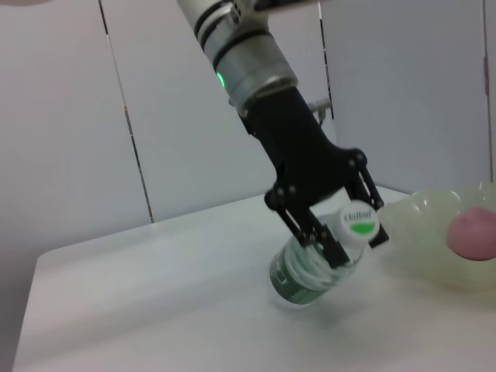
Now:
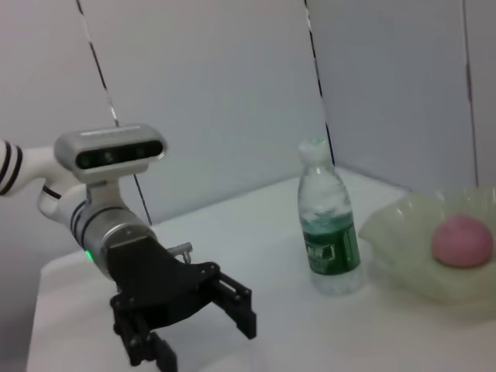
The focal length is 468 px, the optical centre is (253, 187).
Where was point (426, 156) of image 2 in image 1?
[439, 158]
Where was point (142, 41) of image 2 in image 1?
[158, 34]
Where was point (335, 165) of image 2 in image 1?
hidden
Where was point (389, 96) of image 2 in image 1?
[403, 99]
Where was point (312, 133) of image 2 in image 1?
hidden
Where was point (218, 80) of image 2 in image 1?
hidden
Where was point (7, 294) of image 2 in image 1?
[0, 281]
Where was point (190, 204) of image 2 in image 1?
[194, 203]
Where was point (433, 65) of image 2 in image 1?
[450, 64]
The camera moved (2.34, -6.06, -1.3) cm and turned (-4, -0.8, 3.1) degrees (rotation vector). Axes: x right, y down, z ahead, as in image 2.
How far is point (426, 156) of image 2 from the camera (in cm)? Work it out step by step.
In image 1: (439, 158)
Lens distortion: small
Corrected for the turn = (439, 158) rotated by (4, 0.8, -3.1) degrees = (445, 114)
Shift in y = 114 - 156 = -42 px
Pixels from centre = 114 - 187 = -73 px
Depth = (focal length · move down - pixels from centre · move ahead) / shift = (468 · (-6.06) - (-73) · (-1.3)) / (-42) = (-2836.08 - 94.9) / (-42) = -2930.98 / (-42) = 69.8 cm
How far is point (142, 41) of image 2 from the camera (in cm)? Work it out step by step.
In image 1: (158, 34)
Lens distortion: small
Corrected for the turn = (158, 34) rotated by (4, 0.8, -3.1) degrees = (153, 3)
Shift in y = 3 - 41 = -38 px
Pixels from centre = 3 - 187 = -184 px
Depth = (focal length · move down - pixels from centre · move ahead) / shift = (468 · (-6.06) - (-184) · (-1.3)) / (-38) = (-2836.08 - 239.2) / (-38) = -3075.28 / (-38) = 80.9 cm
